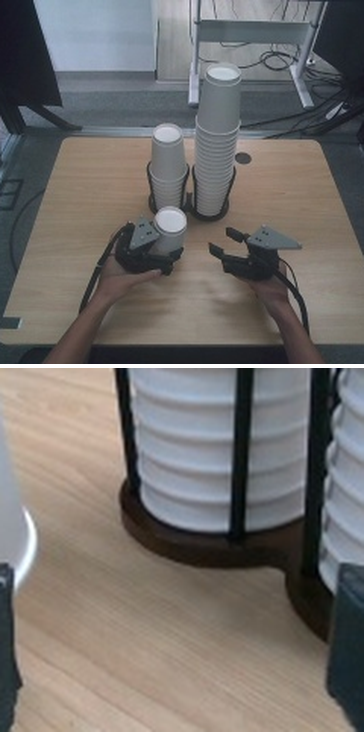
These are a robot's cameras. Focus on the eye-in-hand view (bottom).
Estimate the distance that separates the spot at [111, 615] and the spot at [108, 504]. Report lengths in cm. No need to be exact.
9 cm.
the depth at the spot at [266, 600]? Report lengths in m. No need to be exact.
0.25 m.
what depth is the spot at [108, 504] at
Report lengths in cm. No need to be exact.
32 cm.
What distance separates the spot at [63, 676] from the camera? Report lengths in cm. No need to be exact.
22 cm.
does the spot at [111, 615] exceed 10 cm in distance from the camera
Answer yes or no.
Yes.
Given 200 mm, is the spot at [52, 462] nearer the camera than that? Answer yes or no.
No.
